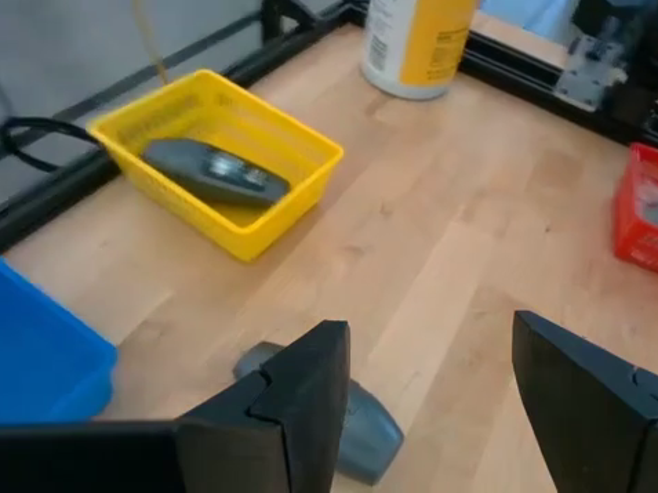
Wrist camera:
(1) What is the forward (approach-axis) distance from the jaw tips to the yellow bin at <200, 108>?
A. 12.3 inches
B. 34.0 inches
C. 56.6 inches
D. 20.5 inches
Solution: A
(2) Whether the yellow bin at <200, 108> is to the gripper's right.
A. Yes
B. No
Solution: B
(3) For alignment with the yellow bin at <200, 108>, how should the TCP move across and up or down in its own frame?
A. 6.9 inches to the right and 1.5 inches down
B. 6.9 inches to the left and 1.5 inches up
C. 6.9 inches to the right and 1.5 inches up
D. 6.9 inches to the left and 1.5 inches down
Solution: B
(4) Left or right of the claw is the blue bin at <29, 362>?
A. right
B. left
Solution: B
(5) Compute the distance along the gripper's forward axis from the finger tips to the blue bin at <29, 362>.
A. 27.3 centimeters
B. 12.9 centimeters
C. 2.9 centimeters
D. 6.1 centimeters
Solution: B
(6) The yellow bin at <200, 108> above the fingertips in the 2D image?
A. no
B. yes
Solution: B
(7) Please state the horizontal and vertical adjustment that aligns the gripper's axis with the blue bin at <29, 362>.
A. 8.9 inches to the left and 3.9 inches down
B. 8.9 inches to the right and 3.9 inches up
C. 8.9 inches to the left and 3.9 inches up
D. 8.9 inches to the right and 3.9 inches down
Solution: A
